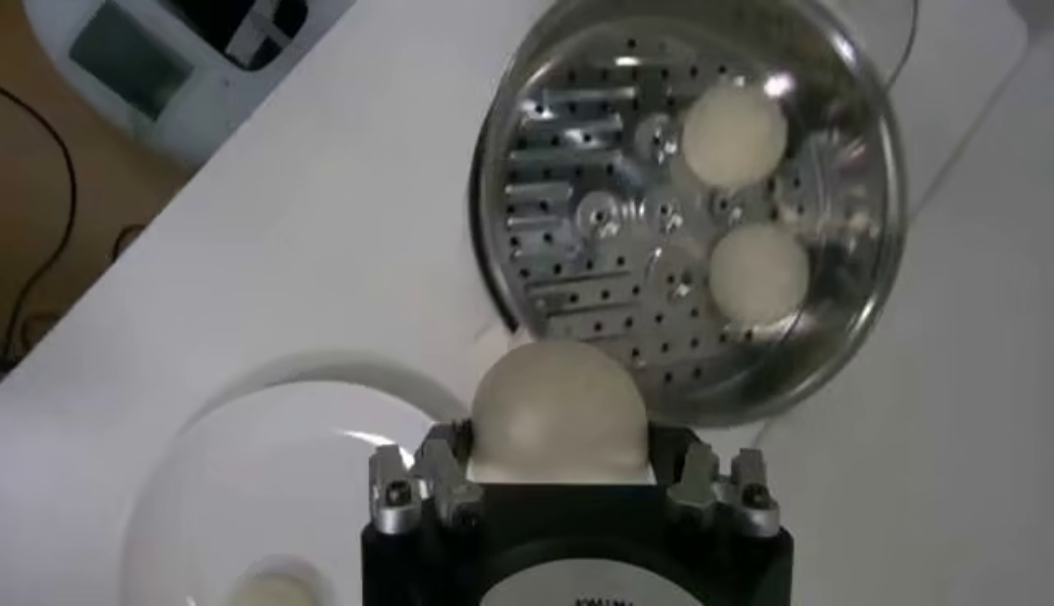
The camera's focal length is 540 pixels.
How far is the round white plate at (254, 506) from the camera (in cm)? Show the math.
Real span ≈ 17.3 cm
Opposite edges: (276, 387), (276, 572)
Apparent span = 572 - 387 = 185 px
Distance from the camera = focal length * real span / apparent span = 540 * 17.3 / 185 = 50.5 cm
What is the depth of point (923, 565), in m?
0.636
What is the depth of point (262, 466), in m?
0.483
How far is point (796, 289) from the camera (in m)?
0.385
